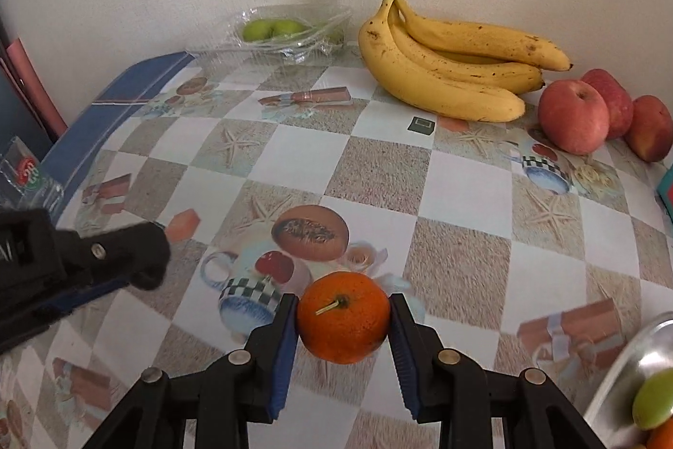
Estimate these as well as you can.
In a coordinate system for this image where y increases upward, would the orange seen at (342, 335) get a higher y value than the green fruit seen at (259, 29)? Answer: no
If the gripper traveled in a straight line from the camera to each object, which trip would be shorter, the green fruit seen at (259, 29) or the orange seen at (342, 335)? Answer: the orange
